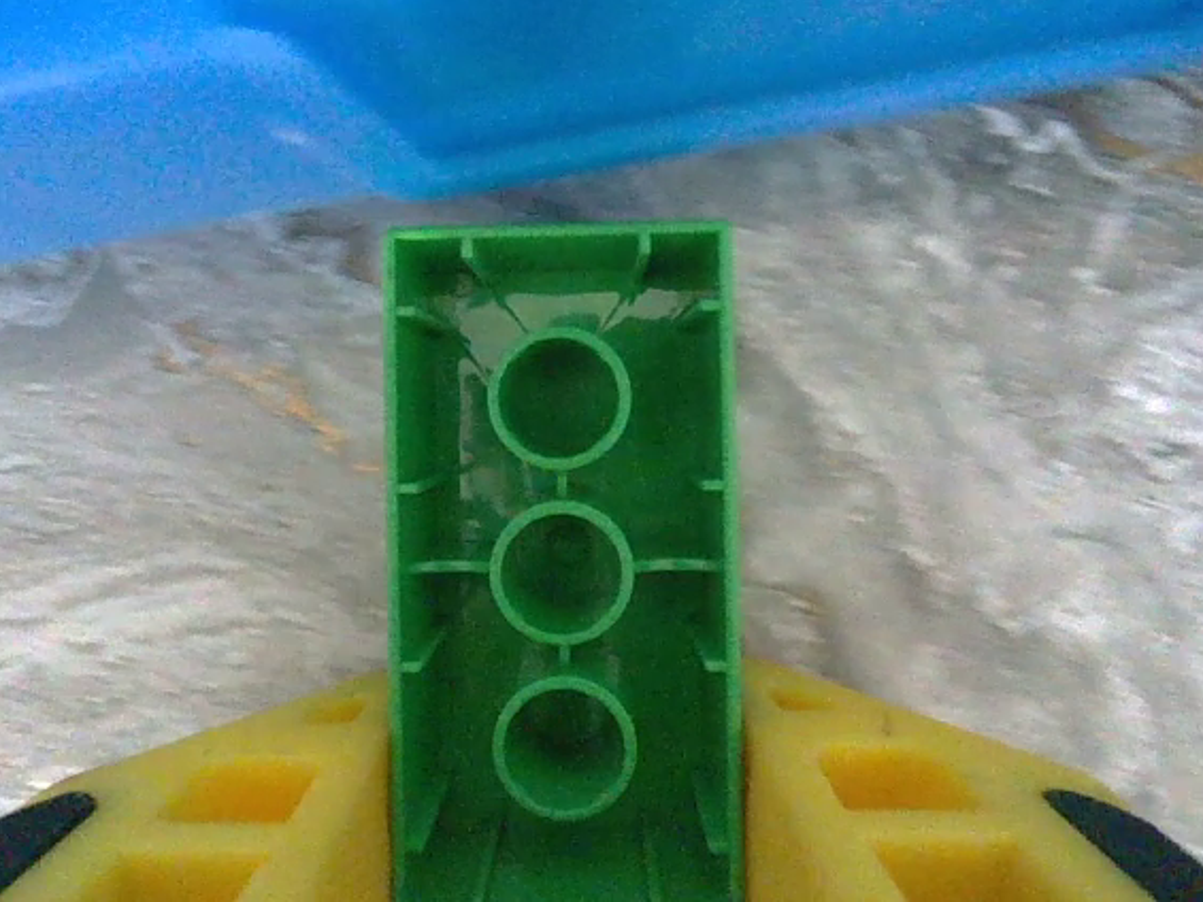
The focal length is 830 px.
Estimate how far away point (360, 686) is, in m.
0.084
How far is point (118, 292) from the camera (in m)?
0.102
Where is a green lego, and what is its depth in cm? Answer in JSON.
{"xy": [573, 800], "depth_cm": 7.7}
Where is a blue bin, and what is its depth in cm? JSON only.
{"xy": [116, 60], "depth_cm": 4.6}
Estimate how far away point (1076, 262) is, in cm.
9.5
